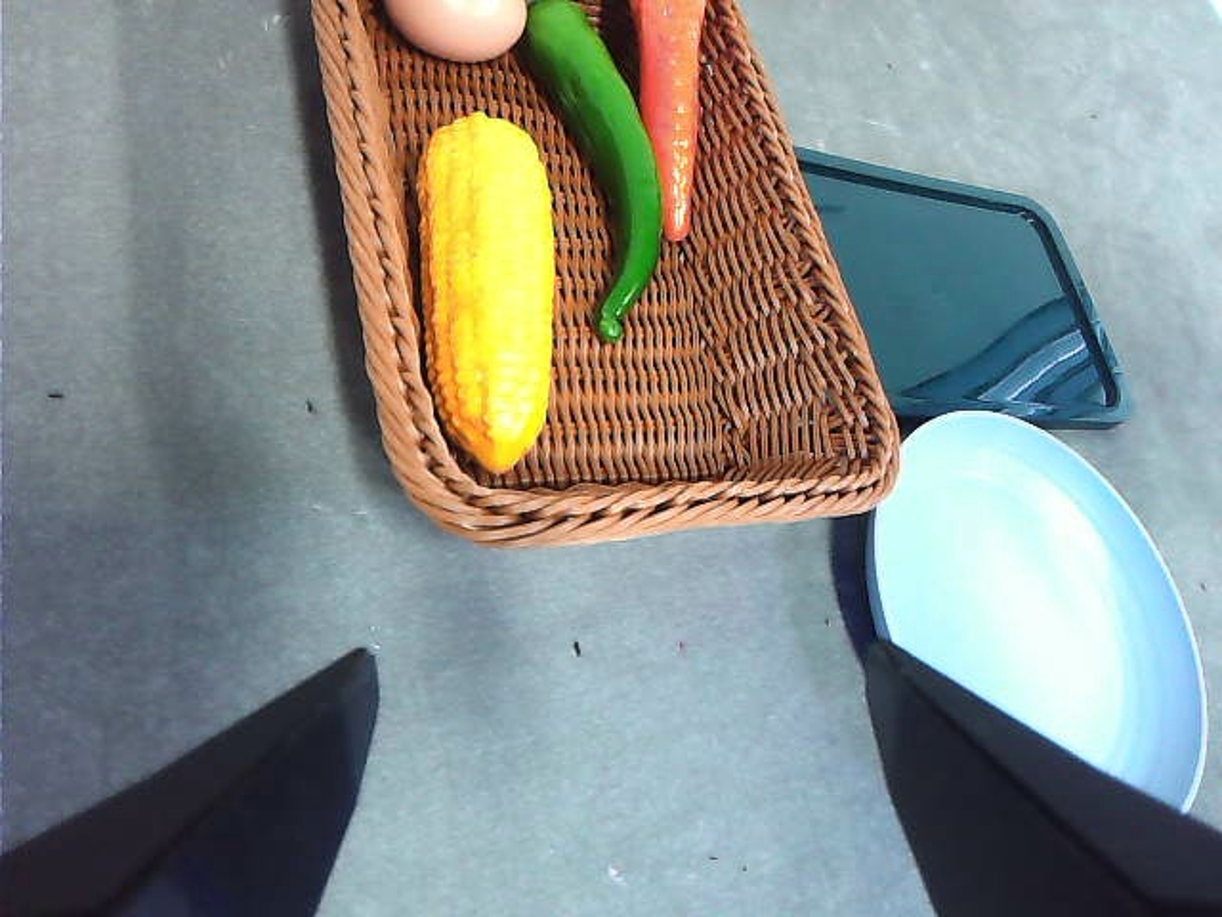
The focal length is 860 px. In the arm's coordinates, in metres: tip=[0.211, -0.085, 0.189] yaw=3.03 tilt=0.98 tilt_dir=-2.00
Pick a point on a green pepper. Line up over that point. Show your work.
Green pepper: pixel (569, 62)
Spot straight below the gripper: (390, 839)
Offset right in the picture ≈ 0.025 m
Offset up in the picture ≈ 0.301 m
Picture right, in the arm's axes = (cos(yaw), sin(yaw)) = (cos(3.03), sin(3.03)) = (-0.994, 0.111)
Picture up, in the arm's axes = (-sin(yaw), cos(yaw)) = (-0.111, -0.994)
Move = offset right × picture right + offset up × picture up = 0.025 × (-0.994, 0.111) + 0.301 × (-0.111, -0.994) = (-0.058, -0.296) m
New position = tip + move = (0.211, -0.085) + (-0.058, -0.296) = (0.153, -0.381) m
Length of the move = √((-0.058)² + (-0.296)²) = 0.302 m
Lined up before the move (within 0.02 m)? 0.302 ≥ 0.02, so no
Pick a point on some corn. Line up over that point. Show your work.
Corn: pixel (485, 195)
Spot straight below the gripper: (390, 839)
Offset right in the picture ≈ -0.008 m, ignoring height (the point only appears right of the landing spot because of the viewpoint)
Offset up in the picture ≈ 0.194 m
Picture right, in the arm's axes = (cos(yaw), sin(yaw)) = (cos(3.03), sin(3.03)) = (-0.994, 0.111)
Picture up, in the arm's axes = (-sin(yaw), cos(yaw)) = (-0.111, -0.994)
Move = offset right × picture right + offset up × picture up = -0.008 × (-0.994, 0.111) + 0.194 × (-0.111, -0.994) = (-0.014, -0.194) m
New position = tip + move = (0.211, -0.085) + (-0.014, -0.194) = (0.197, -0.279) m
Length of the move = √((-0.014)² + (-0.194)²) = 0.195 m
Lined up before the move (within 0.02 m)? 0.195 ≥ 0.02, so no
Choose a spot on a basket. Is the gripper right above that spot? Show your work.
Basket: pixel (736, 409)
Spot straight below the gripper: (390, 839)
Offset right in the picture ≈ 0.115 m
Offset up in the picture ≈ 0.167 m
Picture right, in the arm's axes = (cos(yaw), sin(yaw)) = (cos(3.03), sin(3.03)) = (-0.994, 0.111)
Picture up, in the arm's axes = (-sin(yaw), cos(yaw)) = (-0.111, -0.994)
Move = offset right × picture right + offset up × picture up = 0.115 × (-0.994, 0.111) + 0.167 × (-0.111, -0.994) = (-0.133, -0.153) m
New position = tip + move = (0.211, -0.085) + (-0.133, -0.153) = (0.078, -0.238) m
Length of the move = √((-0.133)² + (-0.153)²) = 0.203 m
Lined up (within 0.02 m)? 0.203 ≥ 0.02, so no
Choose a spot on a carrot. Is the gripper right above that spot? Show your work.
Carrot: pixel (680, 48)
Spot straight below the gripper: (390, 839)
Offset right in the picture ≈ 0.069 m
Offset up in the picture ≈ 0.311 m
Picture right, in the arm's axes = (cos(yaw), sin(yaw)) = (cos(3.03), sin(3.03)) = (-0.994, 0.111)
Picture up, in the arm's axes = (-sin(yaw), cos(yaw)) = (-0.111, -0.994)
Move = offset right × picture right + offset up × picture up = 0.069 × (-0.994, 0.111) + 0.311 × (-0.111, -0.994) = (-0.103, -0.301) m
New position = tip + move = (0.211, -0.085) + (-0.103, -0.301) = (0.108, -0.386) m
Length of the move = √((-0.103)² + (-0.301)²) = 0.318 m
Lined up (within 0.02 m)? 0.318 ≥ 0.02, so no
